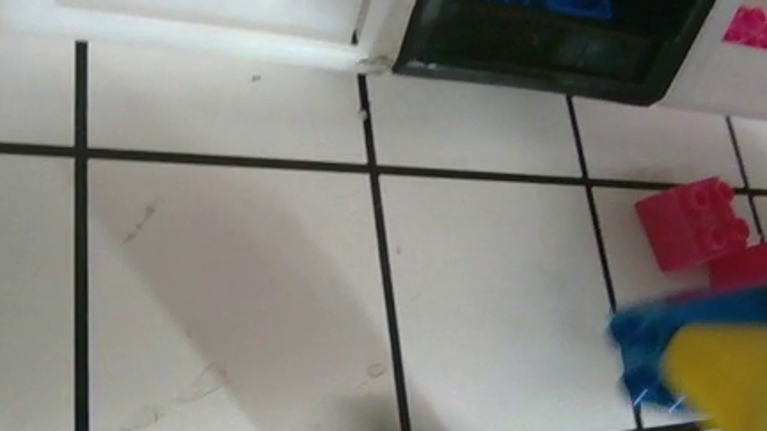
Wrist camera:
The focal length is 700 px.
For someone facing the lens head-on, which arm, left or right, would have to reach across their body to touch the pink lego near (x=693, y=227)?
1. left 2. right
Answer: 2
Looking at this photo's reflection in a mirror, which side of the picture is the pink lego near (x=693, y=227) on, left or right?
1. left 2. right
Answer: 1
